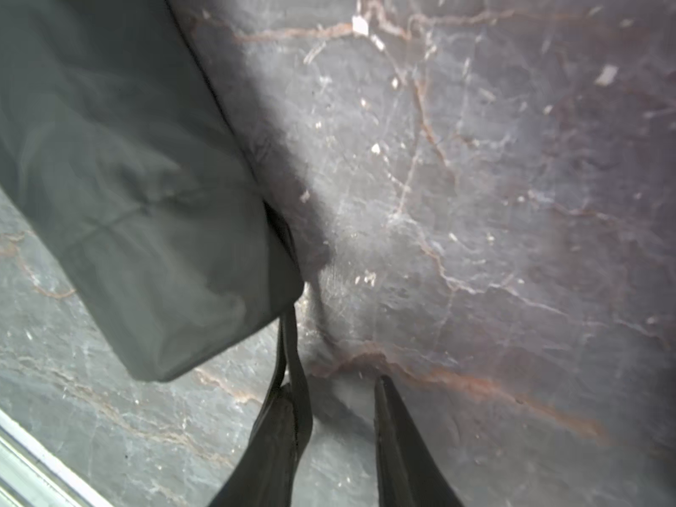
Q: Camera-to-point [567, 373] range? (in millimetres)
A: Approximately 88 millimetres
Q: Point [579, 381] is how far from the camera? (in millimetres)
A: Approximately 88 millimetres
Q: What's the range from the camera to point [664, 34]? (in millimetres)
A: Approximately 69 millimetres
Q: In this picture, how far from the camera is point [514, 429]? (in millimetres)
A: Approximately 94 millimetres
